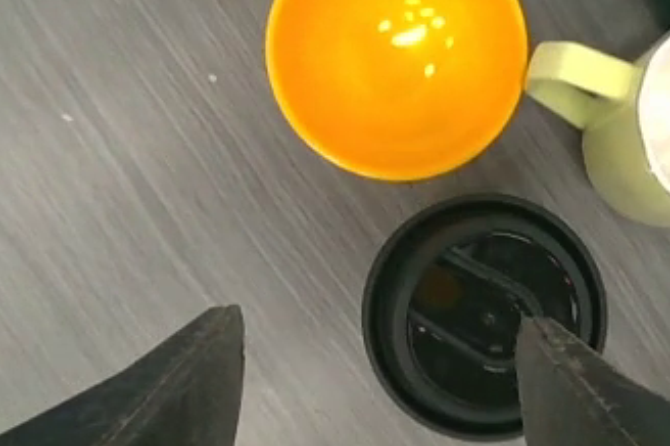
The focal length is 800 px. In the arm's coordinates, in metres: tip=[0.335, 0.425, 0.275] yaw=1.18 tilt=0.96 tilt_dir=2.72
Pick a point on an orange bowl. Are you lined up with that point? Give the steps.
Orange bowl: pixel (395, 33)
Going straight down, the gripper lands at: (361, 319)
Offset right in the picture ~ 0.015 m
Offset up in the picture ~ 0.131 m
Picture right, in the arm's axes = (cos(yaw), sin(yaw)) = (cos(1.18), sin(1.18)) = (0.381, 0.925)
Picture up, in the arm's axes = (-sin(yaw), cos(yaw)) = (-0.925, 0.381)
Move = offset right * picture right + offset up * picture up = 0.015 * (0.381, 0.925) + 0.131 * (-0.925, 0.381) = (-0.115, 0.064) m
Goal = tip + move = (0.335, 0.425) + (-0.115, 0.064) = (0.220, 0.489) m
Length of the move = sqrt((-0.115)**2 + 0.064**2) = 0.132 m
Lined up (within 0.02 m)? 0.132 >= 0.02, so no
